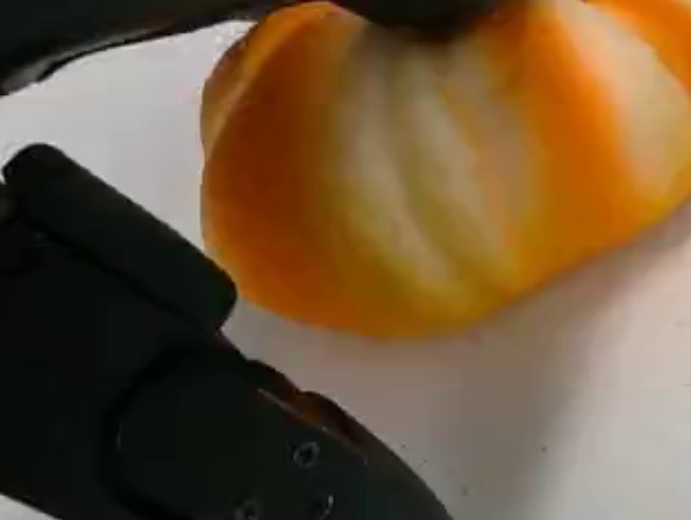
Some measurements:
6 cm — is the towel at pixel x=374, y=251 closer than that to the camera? I can't tell, because I don't see any towel.
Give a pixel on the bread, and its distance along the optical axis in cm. x=472, y=165, 14 cm
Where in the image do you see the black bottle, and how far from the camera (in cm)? I can't spot any black bottle.
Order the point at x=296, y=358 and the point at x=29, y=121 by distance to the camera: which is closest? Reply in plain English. Of the point at x=296, y=358 and the point at x=29, y=121, the one in front from the camera's view is the point at x=296, y=358.
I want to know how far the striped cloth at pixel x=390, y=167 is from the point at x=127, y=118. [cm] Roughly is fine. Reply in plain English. This photo doesn't show any striped cloth.
